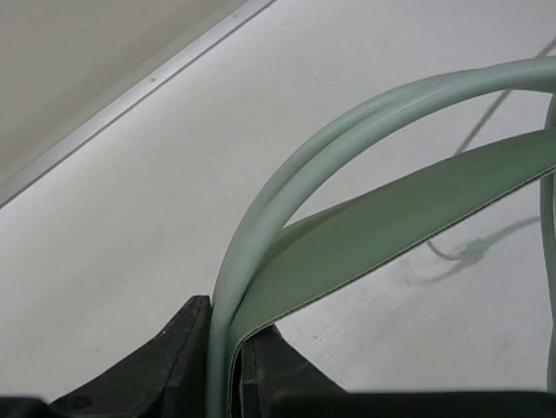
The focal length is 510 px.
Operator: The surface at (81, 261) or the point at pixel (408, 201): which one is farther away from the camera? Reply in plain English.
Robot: Between the surface at (81, 261) and the point at pixel (408, 201), the greater distance from the camera belongs to the surface at (81, 261).
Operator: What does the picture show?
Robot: A black gripper at the bottom edge is at a pale green, curved band-like object with a thin cord, above a plain whitish surface.
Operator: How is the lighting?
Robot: The lighting is soft and somewhat dim, with the pale surface brighter in some areas than others.
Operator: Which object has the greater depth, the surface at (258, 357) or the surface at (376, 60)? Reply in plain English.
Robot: Measured from the camera, the farther of the surface at (258, 357) and the surface at (376, 60) is the surface at (376, 60).
